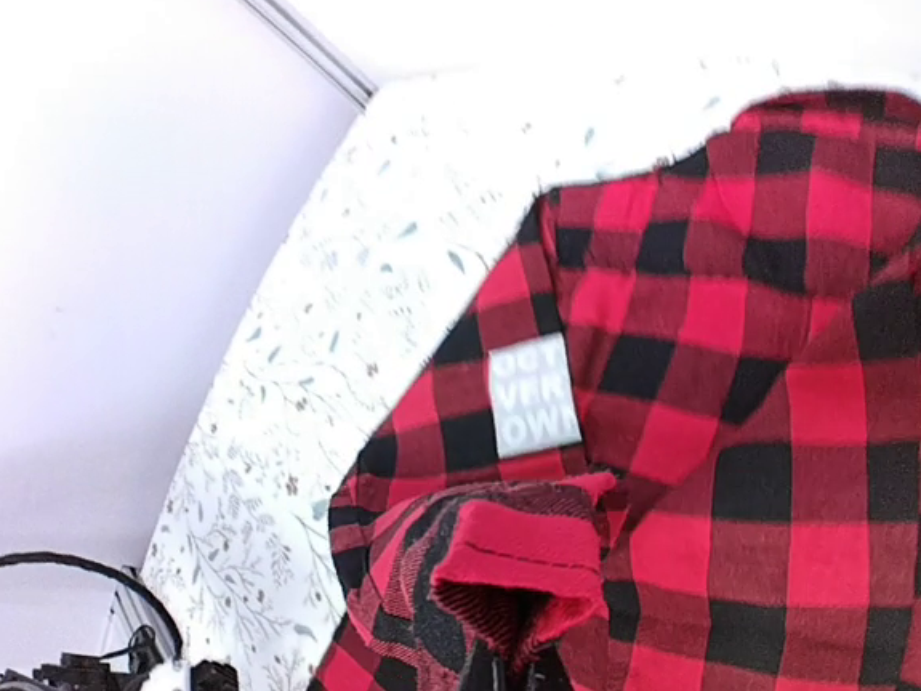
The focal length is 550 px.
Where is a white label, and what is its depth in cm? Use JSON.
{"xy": [530, 382], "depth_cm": 34.0}
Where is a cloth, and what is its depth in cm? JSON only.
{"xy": [784, 307], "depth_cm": 27.1}
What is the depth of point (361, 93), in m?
0.668
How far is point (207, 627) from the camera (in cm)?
44.3
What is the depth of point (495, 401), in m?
0.346
